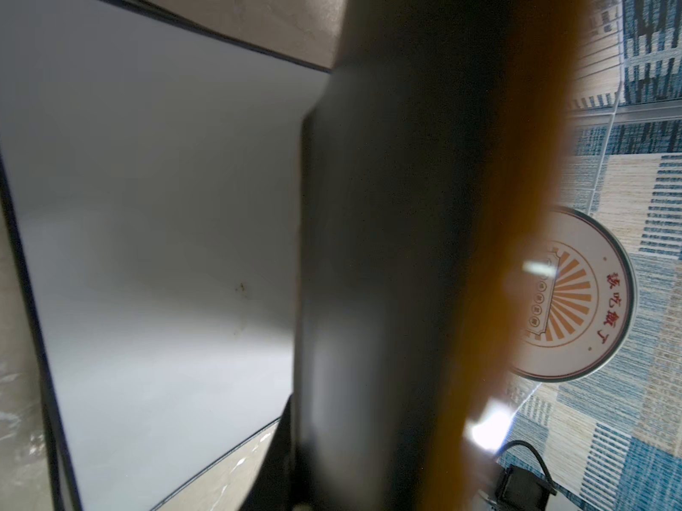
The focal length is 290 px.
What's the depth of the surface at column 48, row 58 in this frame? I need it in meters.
0.108 m, roughly.

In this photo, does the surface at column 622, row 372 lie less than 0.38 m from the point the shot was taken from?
No

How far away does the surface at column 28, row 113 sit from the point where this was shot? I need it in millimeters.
Roughly 107 mm.

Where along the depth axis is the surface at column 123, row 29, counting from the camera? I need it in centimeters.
Roughly 12.2 cm from the viewpoint.

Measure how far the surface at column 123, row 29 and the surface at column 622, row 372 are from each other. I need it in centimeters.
105.1 cm

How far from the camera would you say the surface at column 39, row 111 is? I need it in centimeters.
Its depth is about 10.9 cm.

